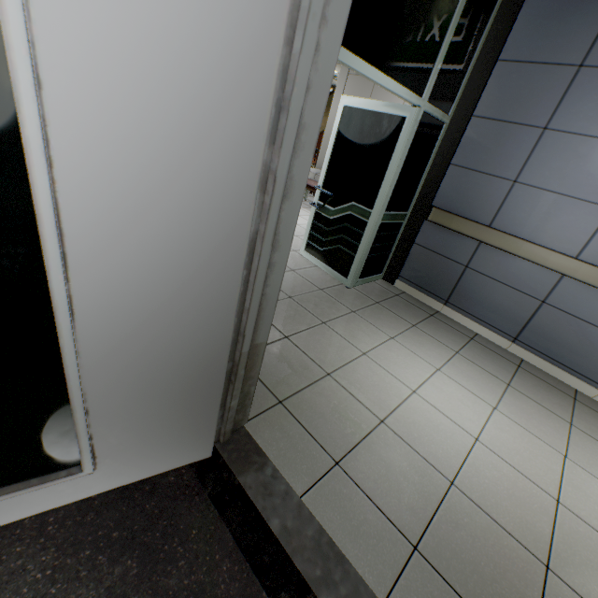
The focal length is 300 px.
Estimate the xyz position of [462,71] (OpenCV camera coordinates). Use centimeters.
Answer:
(169, -234, 308)

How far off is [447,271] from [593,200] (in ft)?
4.62

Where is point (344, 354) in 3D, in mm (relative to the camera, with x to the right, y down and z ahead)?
(389, 478, 2568)

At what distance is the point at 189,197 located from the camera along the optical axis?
814mm

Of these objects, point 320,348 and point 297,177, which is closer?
point 297,177

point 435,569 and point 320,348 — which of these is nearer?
point 435,569

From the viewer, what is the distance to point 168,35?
0.62m

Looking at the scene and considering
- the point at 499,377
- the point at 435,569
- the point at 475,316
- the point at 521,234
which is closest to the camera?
the point at 435,569

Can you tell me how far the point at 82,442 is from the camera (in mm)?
1079

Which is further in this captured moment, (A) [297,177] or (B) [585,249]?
(B) [585,249]

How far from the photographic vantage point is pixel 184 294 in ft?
3.17

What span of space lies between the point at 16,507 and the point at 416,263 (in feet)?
13.3

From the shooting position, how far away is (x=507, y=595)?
1346mm

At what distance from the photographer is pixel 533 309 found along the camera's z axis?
3162mm

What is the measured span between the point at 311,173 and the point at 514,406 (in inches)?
299

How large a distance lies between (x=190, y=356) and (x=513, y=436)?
95.4 inches

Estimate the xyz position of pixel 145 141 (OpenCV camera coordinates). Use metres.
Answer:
(-0.36, -0.37, 0.70)

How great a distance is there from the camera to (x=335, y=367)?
239cm

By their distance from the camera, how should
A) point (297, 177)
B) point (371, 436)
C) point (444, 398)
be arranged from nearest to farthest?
point (297, 177), point (371, 436), point (444, 398)

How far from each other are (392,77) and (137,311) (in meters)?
2.70

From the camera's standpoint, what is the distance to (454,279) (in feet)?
12.0

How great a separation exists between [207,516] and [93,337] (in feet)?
3.17

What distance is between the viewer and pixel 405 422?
2078 millimetres
